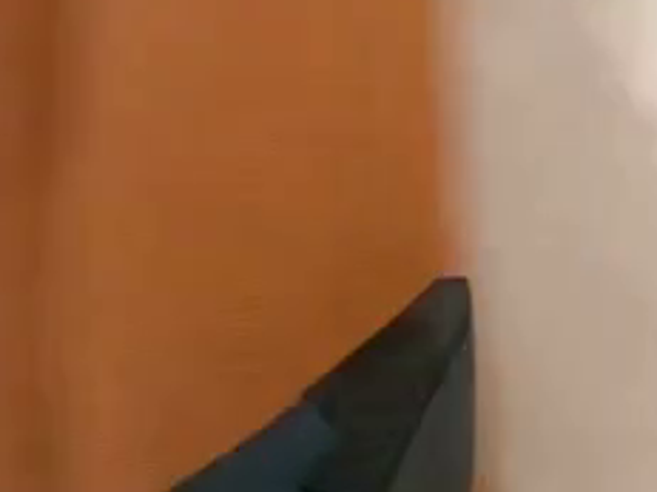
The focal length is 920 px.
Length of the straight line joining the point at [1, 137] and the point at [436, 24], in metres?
0.077 m.

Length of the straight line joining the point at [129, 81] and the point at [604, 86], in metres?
0.089 m.

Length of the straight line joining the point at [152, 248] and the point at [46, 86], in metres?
0.031 m.

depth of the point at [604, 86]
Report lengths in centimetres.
17.6 cm.

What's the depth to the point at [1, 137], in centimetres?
15.1 cm.

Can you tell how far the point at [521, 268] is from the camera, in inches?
6.4 in.

